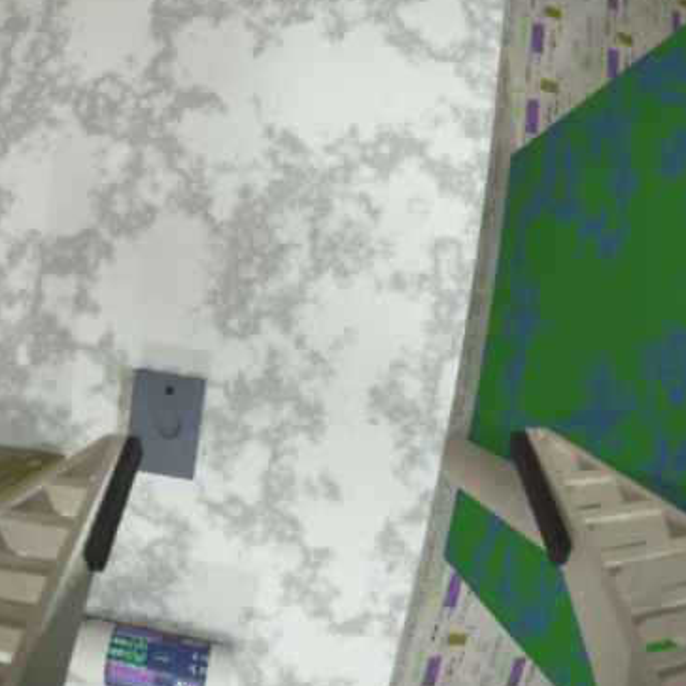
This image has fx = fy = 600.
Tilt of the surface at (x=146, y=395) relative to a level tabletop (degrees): 0
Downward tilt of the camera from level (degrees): 83
